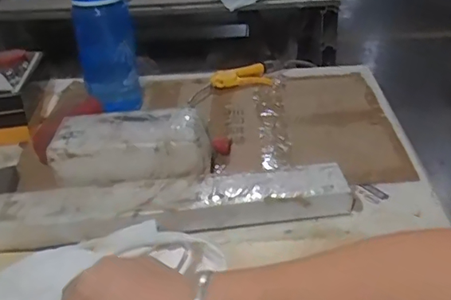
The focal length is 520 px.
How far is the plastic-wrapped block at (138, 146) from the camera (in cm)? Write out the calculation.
Edges: (46, 153), (210, 139)
Real size ≈ 24.2 cm
Size in pixels = √((210 − 46)² + (153 − 139)²) = 165 px
Distance = focal length × real size / size in pixels = 520 × 24.2 / 165 = 76.3 cm
